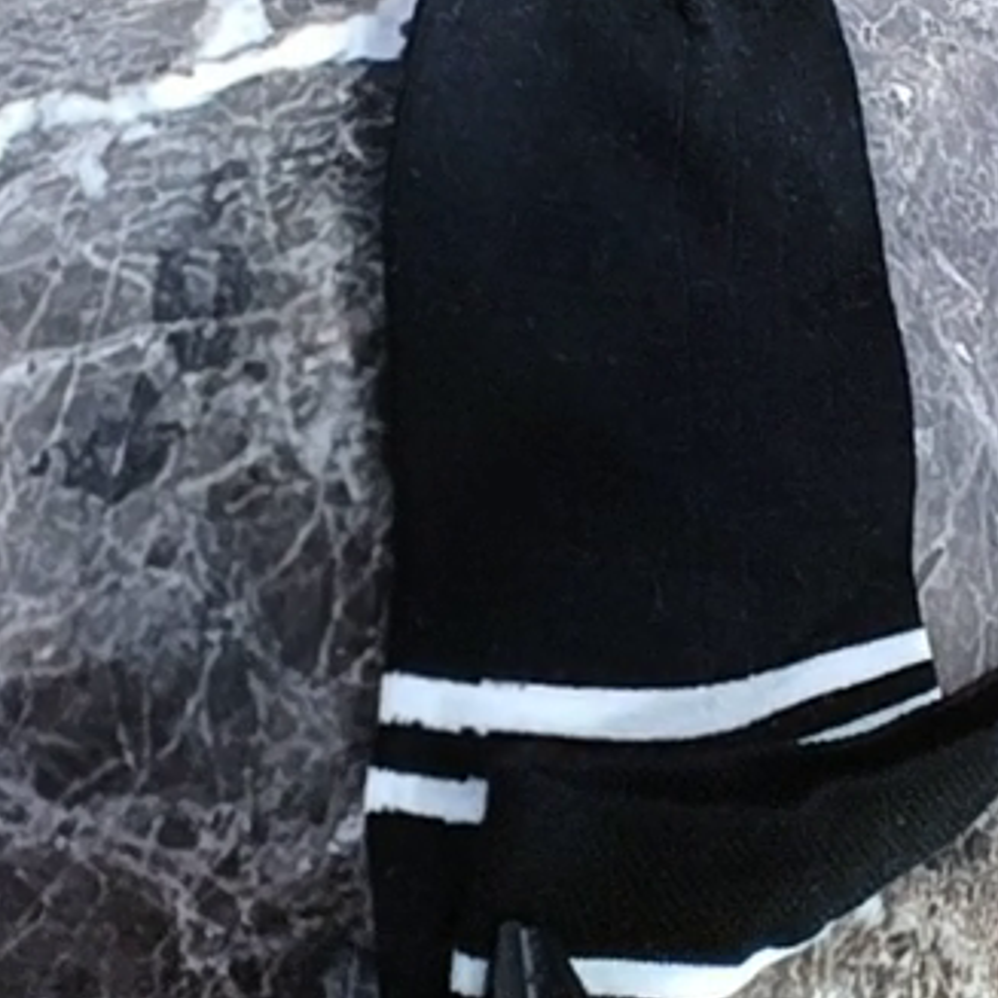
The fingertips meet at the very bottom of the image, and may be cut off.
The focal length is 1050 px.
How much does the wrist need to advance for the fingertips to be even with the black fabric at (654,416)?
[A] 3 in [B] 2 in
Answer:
[B]
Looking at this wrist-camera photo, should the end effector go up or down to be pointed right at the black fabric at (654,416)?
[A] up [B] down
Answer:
[A]
